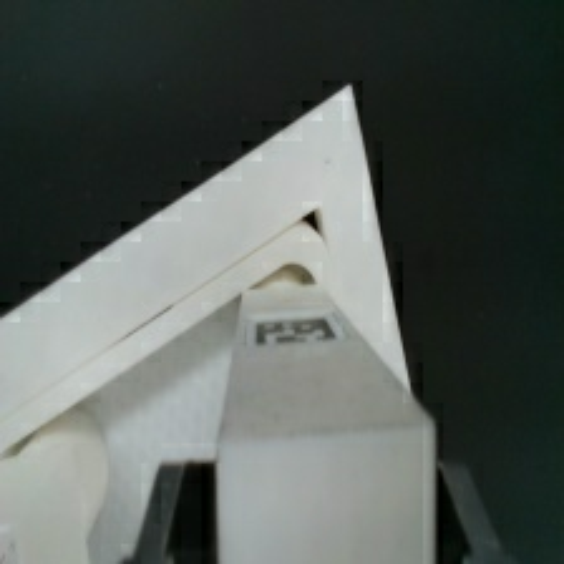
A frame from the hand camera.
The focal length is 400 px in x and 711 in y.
the spot at pixel (86,230) observed depth: 178 millimeters
the spot at pixel (462,101) camera range: 182 millimeters
the tabletop at (288,248) z-depth: 158 millimeters
